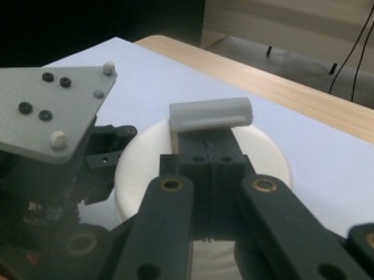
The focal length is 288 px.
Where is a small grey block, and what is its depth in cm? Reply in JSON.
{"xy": [212, 113], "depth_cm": 9.7}
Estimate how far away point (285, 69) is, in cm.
177.6
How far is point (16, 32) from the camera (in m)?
0.696
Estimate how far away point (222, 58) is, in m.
0.509
